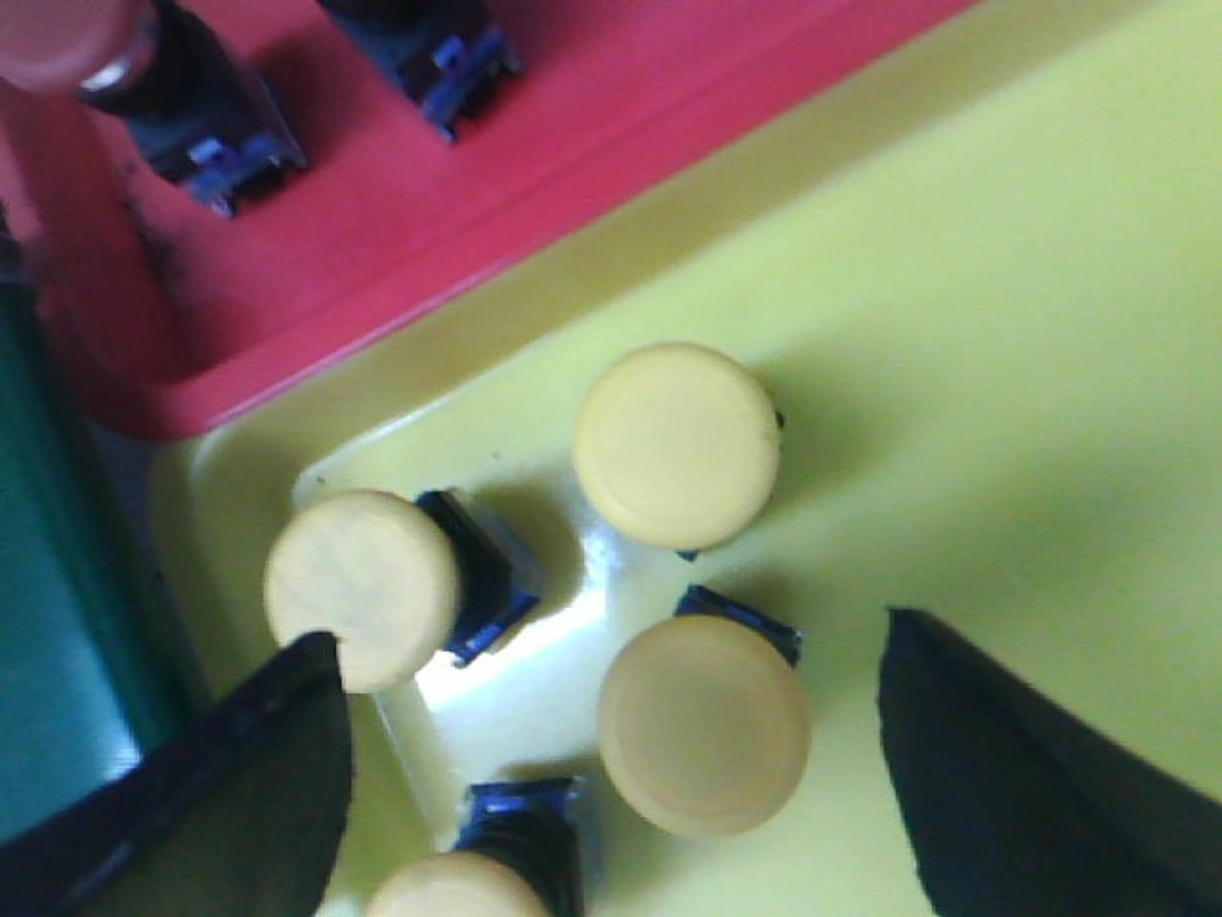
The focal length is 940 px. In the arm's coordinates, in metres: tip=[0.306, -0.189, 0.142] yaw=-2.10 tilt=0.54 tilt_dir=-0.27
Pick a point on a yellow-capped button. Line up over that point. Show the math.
Yellow-capped button: pixel (676, 449)
Going straight down, the gripper lands at: (673, 662)
Error right in the picture ≈ 0.002 m
Error up in the picture ≈ 0.037 m
Picture right, in the arm's axes = (cos(yaw), sin(yaw)) = (cos(-2.10), sin(-2.10)) = (-0.505, -0.863)
Picture up, in the arm's axes = (-sin(yaw), cos(yaw)) = (0.863, -0.505)
Move = error right * picture right + error up * picture up = 0.002 * (-0.505, -0.863) + 0.037 * (0.863, -0.505) = (0.031, -0.020) m
Target = tip + move = (0.306, -0.189) + (0.031, -0.020) = (0.337, -0.209) m
Length of the move = sqrt(0.031^2 + (-0.020)^2) = 0.037 m
Lined up to begin with (within 0.02 m)? 0.037 >= 0.02, so no
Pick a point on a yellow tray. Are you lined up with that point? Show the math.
Yellow tray: pixel (961, 258)
Going straight down, the gripper lands at: (673, 662)
Error right in the picture ≈ 0.069 m
Error up in the picture ≈ 0.095 m
Picture right, in the arm's axes = (cos(yaw), sin(yaw)) = (cos(-2.10), sin(-2.10)) = (-0.505, -0.863)
Picture up, in the arm's axes = (-sin(yaw), cos(yaw)) = (0.863, -0.505)
Move = error right * picture right + error up * picture up = 0.069 * (-0.505, -0.863) + 0.095 * (0.863, -0.505) = (0.047, -0.108) m
Target = tip + move = (0.306, -0.189) + (0.047, -0.108) = (0.353, -0.297) m
Length of the move = sqrt(0.047^2 + (-0.108)^2) = 0.118 m
Lined up (within 0.02 m)? 0.118 >= 0.02, so no
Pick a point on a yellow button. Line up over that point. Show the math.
Yellow button: pixel (701, 707)
Going straight down, the gripper lands at: (673, 662)
Error right in the picture ≈ 0.005 m
Error up in the picture ≈ -0.008 m
Picture right, in the arm's axes = (cos(yaw), sin(yaw)) = (cos(-2.10), sin(-2.10)) = (-0.505, -0.863)
Picture up, in the arm's axes = (-sin(yaw), cos(yaw)) = (0.863, -0.505)
Move = error right * picture right + error up * picture up = 0.005 * (-0.505, -0.863) + (-0.008) * (0.863, -0.505) = (-0.009, 0.000) m
Target = tip + move = (0.306, -0.189) + (-0.009, 0.000) = (0.297, -0.189) m
Length of the move = sqrt((-0.009)^2 + 0.000^2) = 0.009 m
Lined up to begin with (within 0.02 m)? 0.009 < 0.02, so yes
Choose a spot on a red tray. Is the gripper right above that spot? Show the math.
Red tray: pixel (184, 314)
Going straight down, the gripper lands at: (673, 662)
Error right in the picture ≈ -0.145 m
Error up in the picture ≈ 0.094 m
Picture right, in the arm's axes = (cos(yaw), sin(yaw)) = (cos(-2.10), sin(-2.10)) = (-0.505, -0.863)
Picture up, in the arm's axes = (-sin(yaw), cos(yaw)) = (0.863, -0.505)
Move = error right * picture right + error up * picture up = -0.145 * (-0.505, -0.863) + 0.094 * (0.863, -0.505) = (0.154, 0.078) m
Target = tip + move = (0.306, -0.189) + (0.154, 0.078) = (0.460, -0.111) m
Length of the move = sqrt(0.154^2 + 0.078^2) = 0.173 m
Lined up (within 0.02 m)? 0.173 >= 0.02, so no
